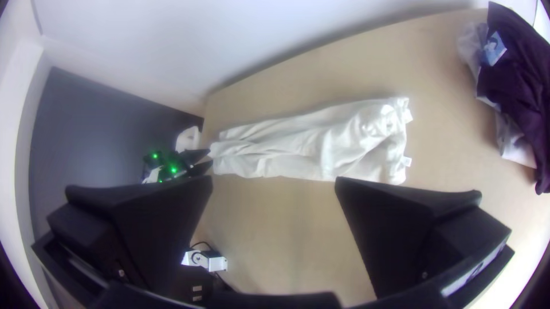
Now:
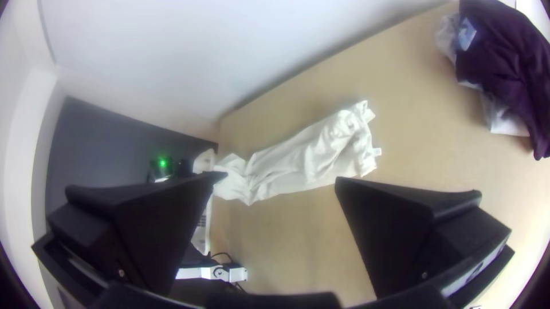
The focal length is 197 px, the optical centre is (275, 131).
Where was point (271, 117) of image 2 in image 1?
[264, 99]
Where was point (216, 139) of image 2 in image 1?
[202, 114]
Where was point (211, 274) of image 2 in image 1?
[189, 259]
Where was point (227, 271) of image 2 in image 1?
[206, 258]
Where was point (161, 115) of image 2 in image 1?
[147, 87]
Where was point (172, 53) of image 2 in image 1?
[161, 22]
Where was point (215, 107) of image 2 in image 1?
[204, 82]
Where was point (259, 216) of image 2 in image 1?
[243, 205]
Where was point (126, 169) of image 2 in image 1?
[109, 142]
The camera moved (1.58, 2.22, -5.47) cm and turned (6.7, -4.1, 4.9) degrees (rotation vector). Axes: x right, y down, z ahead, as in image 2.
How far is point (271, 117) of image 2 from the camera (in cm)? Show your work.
Same point in image 1: (264, 99)
Lens distortion: small
With the camera's turn undone = (264, 99) rotated by (-6.7, 4.1, -4.9) degrees = (276, 123)
Shift in y = 123 - 117 = 6 px, too small to triangulate
Depth ≈ 67.9 cm
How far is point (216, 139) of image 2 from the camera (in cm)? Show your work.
Same point in image 1: (202, 114)
Lens distortion: small
With the camera's turn undone = (202, 114) rotated by (-6.7, 4.1, -4.9) degrees = (218, 143)
Shift in y = 143 - 139 = 4 px, too small to triangulate
Depth ≈ 182.6 cm
